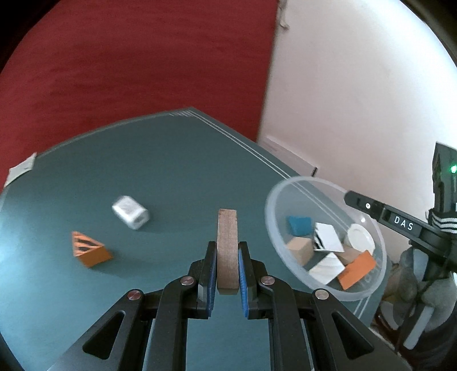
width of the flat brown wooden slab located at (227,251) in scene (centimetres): 1.3
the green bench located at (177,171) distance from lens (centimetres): 29.8
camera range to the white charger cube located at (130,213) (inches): 7.6
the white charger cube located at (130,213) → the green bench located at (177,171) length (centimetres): 12.8
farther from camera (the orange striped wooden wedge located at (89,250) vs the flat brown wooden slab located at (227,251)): orange striped wooden wedge
